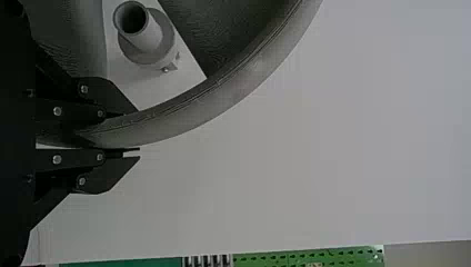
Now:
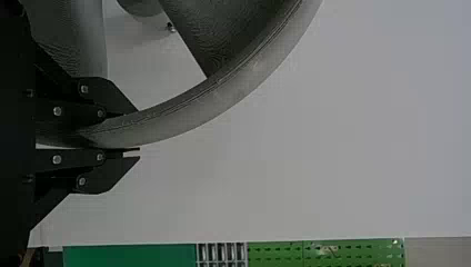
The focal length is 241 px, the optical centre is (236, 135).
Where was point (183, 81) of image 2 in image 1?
hidden
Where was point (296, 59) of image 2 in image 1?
[269, 95]
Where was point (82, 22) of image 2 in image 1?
moved
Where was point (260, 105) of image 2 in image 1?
[240, 133]
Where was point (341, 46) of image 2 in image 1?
[305, 85]
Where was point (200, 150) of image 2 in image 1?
[188, 173]
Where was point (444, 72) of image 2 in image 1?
[388, 107]
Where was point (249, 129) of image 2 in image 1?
[230, 154]
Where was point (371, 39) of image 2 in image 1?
[329, 80]
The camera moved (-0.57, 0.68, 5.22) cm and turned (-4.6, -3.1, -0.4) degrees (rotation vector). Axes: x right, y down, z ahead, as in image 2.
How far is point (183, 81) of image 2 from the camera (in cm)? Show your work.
Same point in image 1: hidden, so can't triangulate
Estimated depth ≈ 30.0 cm
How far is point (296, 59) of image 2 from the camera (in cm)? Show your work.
Same point in image 1: (269, 95)
Lens distortion: small
Corrected for the turn = (269, 95) rotated by (4.6, 3.1, 0.4) degrees = (283, 75)
Shift in y = 75 - 59 = 16 px
Pixels from centre = 75 - 135 = -60 px
Depth = (focal length · move down - pixels from centre · move ahead) / shift = (241 · 0.68 - (-60) · 5.22) / 16 = (163.88 - (-313.2)) / 16 = 477.08 / 16 = 29.8 cm
